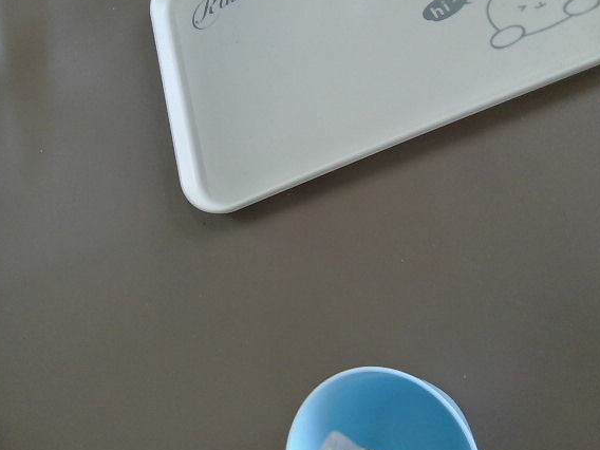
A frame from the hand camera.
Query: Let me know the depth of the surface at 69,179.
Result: Approximately 404 millimetres.
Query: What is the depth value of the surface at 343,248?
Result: Around 298 millimetres.
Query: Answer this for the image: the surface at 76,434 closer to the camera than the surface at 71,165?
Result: yes
